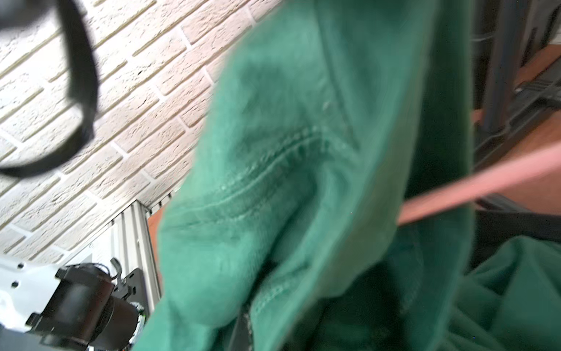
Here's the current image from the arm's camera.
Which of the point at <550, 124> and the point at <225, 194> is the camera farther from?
the point at <550, 124>

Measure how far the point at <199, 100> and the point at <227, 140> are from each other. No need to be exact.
roughly 58 cm

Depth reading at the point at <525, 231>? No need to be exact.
roughly 17 cm

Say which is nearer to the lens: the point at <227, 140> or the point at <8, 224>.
the point at <227, 140>

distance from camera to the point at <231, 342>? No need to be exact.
roughly 7 cm

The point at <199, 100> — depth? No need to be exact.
roughly 59 cm

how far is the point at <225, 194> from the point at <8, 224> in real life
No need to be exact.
roughly 71 cm

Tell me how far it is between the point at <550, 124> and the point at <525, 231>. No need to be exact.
roughly 26 cm

